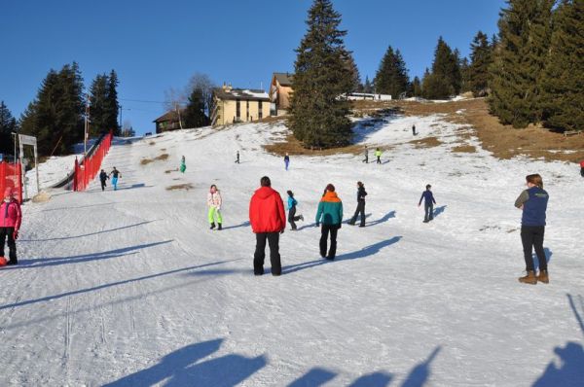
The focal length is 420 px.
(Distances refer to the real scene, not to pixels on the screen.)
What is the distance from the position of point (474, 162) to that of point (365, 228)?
736 inches

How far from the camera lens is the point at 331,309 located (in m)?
5.65

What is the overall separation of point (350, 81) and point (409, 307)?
4887 centimetres

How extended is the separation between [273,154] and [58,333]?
1626 inches

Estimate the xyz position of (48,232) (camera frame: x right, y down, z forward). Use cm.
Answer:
(-729, 118, 1261)

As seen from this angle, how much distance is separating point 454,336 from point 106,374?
3521mm

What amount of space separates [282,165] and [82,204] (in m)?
18.7

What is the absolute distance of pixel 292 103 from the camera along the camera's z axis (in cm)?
5153

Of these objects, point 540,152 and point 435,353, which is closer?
point 435,353

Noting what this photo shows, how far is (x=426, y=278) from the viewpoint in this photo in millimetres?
7766

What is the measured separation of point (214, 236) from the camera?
1345cm

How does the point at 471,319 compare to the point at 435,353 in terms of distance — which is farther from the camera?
the point at 471,319

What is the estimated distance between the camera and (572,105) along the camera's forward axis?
33.8 m

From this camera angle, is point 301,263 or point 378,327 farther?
point 301,263

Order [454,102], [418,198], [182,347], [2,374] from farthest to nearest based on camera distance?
[454,102] → [418,198] → [182,347] → [2,374]

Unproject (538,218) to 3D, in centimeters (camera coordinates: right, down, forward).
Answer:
(406, 41, 694)

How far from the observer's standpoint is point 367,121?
62.5m

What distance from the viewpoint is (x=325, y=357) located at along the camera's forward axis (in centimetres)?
409

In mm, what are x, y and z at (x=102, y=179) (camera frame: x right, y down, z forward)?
(-12019, -896, 26766)

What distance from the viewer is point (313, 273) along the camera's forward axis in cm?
805

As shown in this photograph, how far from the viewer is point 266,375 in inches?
145

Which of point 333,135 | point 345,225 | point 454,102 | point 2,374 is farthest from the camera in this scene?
point 454,102

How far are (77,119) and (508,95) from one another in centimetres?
5197
